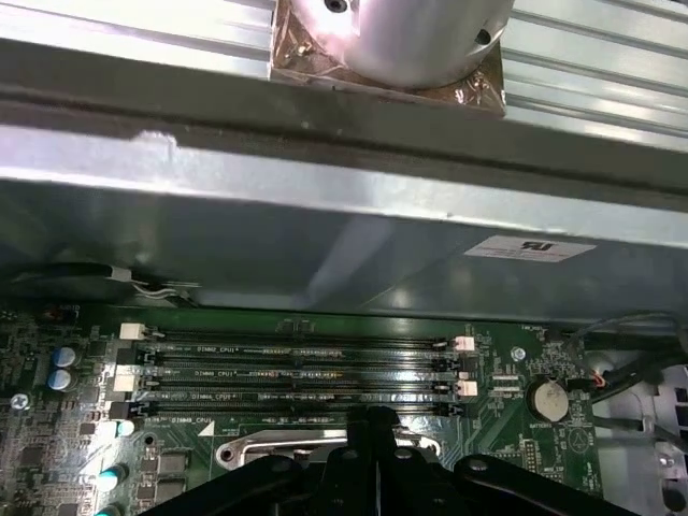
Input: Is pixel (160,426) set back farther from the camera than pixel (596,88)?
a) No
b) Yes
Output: a) No
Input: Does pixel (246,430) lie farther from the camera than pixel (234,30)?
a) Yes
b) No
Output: b) No
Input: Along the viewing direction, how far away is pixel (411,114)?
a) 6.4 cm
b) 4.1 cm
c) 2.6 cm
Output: a) 6.4 cm
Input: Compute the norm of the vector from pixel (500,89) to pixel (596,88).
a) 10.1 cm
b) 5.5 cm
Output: a) 10.1 cm
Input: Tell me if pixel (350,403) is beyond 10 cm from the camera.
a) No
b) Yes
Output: b) Yes
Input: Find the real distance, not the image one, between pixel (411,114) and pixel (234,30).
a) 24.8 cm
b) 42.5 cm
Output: a) 24.8 cm
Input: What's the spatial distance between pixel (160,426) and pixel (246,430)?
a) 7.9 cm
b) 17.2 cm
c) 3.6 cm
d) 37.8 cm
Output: c) 3.6 cm
